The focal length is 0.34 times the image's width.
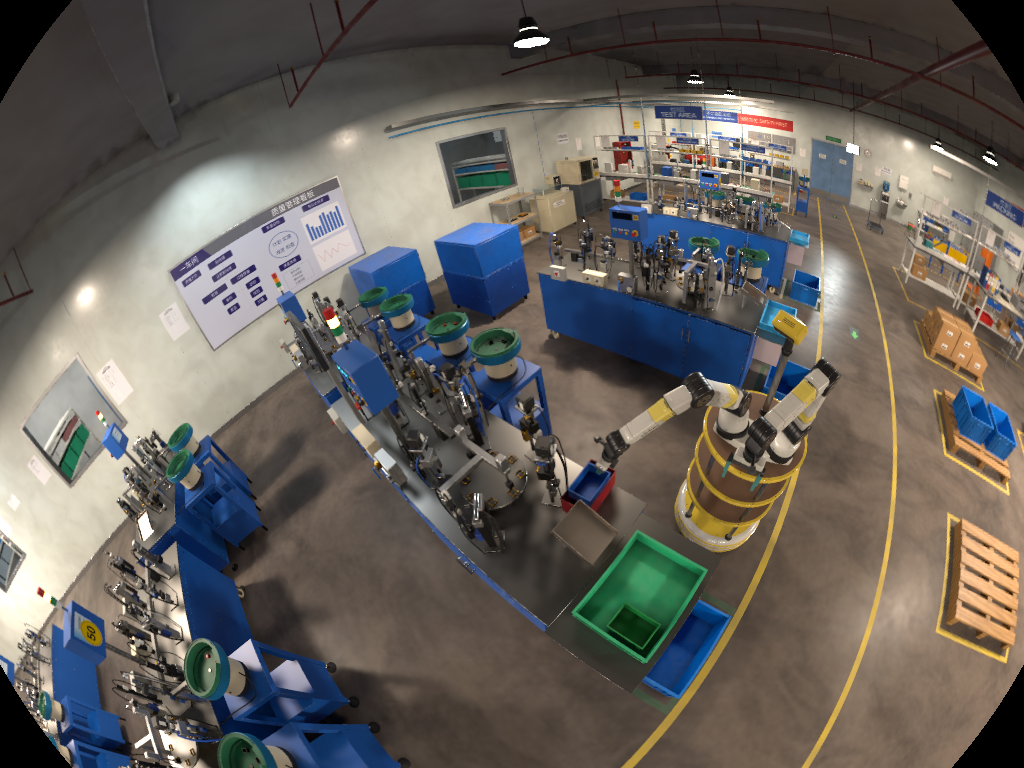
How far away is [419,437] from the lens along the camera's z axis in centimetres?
145.5

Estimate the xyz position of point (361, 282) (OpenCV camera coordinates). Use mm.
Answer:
(-2042, -1377, 4344)

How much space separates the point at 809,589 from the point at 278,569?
3.938m

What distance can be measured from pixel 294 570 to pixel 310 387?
2592mm

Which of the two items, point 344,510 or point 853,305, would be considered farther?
point 853,305

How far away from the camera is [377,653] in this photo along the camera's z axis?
168.5 cm

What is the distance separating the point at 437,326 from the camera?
100.15 inches

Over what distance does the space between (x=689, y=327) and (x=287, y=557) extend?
12.475 ft

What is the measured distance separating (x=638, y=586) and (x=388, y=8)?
506.3 centimetres

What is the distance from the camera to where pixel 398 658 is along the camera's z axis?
1657 mm

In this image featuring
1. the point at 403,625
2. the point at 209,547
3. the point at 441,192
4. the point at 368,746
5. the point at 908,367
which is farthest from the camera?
the point at 441,192

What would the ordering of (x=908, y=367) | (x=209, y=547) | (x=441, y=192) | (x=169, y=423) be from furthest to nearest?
(x=441, y=192) > (x=169, y=423) > (x=908, y=367) > (x=209, y=547)

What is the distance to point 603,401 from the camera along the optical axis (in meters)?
3.005

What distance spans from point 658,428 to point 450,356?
5.662 feet

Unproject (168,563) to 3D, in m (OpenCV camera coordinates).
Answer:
(-2.484, 1.298, 1.422)

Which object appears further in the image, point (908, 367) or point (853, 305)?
point (853, 305)

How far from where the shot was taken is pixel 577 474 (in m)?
1.602

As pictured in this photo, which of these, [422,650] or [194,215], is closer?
[422,650]

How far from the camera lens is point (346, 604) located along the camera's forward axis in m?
1.968

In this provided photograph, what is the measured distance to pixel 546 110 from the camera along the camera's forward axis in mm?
5773

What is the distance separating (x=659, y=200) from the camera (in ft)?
14.901

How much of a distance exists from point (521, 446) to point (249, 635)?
2.539m

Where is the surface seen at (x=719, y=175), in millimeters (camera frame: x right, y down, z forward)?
(2735, -2748, 3504)
